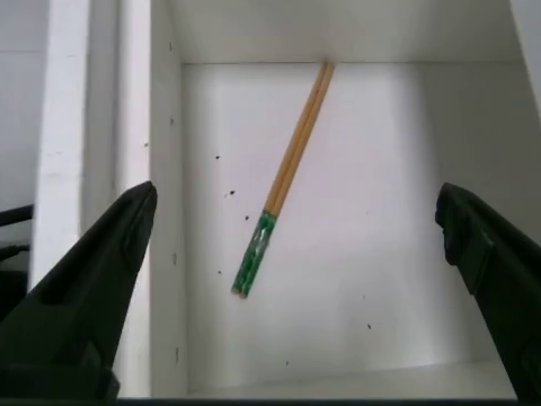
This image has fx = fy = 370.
Distance of the chopsticks @ [292, 170] relative to the drawer @ [422, 226]?
Around 4.8 in.
Is the chopsticks @ [292, 170] at less than 20 in from the camera?
Yes.
Ranking the drawer @ [422, 226] and the surface at [130, 125] by distance from the camera, which comes out farther?
The drawer @ [422, 226].
What's farther from the viewpoint: the surface at [60, 118] or the surface at [301, 186]?
The surface at [301, 186].
Measure the straight-line distance from the surface at [130, 125] to the surface at [254, 60].
Around 7.6 in.
How much distance separates the camera from the surface at [520, 112]?
Around 13.3 in.
In this image, is the surface at [254, 60] over 6 in away from the camera?
Yes.
